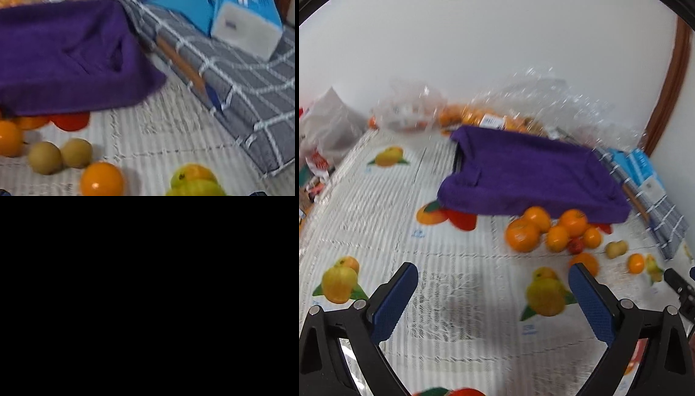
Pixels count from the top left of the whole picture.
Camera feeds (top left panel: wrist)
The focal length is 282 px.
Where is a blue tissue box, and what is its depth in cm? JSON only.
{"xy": [244, 17], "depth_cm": 31.0}
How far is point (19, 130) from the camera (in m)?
0.23
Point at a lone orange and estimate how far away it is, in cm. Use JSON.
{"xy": [102, 183], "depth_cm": 19.5}
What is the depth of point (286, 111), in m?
0.25
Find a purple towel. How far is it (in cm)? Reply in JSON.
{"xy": [28, 53], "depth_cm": 35.0}
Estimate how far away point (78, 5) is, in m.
0.40
